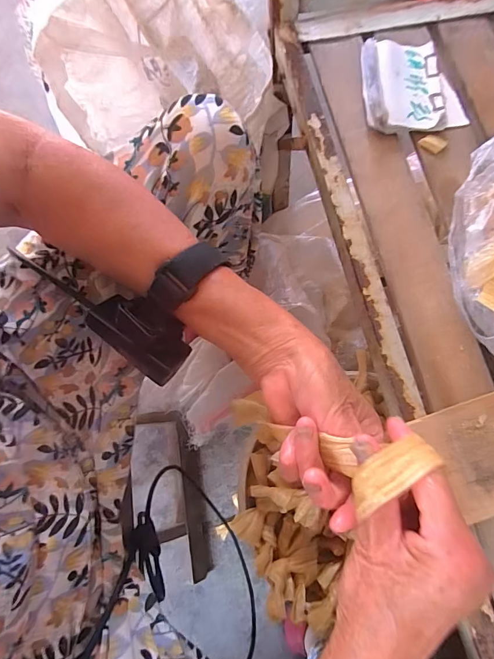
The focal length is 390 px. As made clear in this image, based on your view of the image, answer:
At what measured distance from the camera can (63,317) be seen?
1.047ft

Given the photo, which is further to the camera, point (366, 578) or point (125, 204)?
point (125, 204)

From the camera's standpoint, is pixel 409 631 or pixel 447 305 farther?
pixel 447 305

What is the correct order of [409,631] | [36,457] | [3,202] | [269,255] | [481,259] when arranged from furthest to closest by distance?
1. [269,255]
2. [481,259]
3. [36,457]
4. [3,202]
5. [409,631]

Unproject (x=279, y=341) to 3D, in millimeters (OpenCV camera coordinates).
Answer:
(22, 9, 252)

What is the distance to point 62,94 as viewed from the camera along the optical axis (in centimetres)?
38.6

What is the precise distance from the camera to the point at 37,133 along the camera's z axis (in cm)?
25.5

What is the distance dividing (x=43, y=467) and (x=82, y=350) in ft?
0.307

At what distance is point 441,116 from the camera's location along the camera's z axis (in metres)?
0.385

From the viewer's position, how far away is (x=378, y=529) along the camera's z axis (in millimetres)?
189

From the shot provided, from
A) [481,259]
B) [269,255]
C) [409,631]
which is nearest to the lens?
[409,631]

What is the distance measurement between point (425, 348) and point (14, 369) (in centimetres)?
33.7

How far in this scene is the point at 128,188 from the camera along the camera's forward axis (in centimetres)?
26.7

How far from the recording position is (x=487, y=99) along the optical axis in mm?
405

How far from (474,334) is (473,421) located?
0.081 m

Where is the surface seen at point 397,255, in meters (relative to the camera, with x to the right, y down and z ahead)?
(0.146, -0.070, 0.362)

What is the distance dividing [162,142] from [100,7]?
20.4cm

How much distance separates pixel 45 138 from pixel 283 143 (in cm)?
37.3

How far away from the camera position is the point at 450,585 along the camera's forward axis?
159 millimetres

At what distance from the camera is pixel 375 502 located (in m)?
0.187

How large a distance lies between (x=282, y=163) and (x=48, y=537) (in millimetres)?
619

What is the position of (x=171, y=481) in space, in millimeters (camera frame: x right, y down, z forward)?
(-124, 258, 652)

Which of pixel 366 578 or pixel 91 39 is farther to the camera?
pixel 91 39
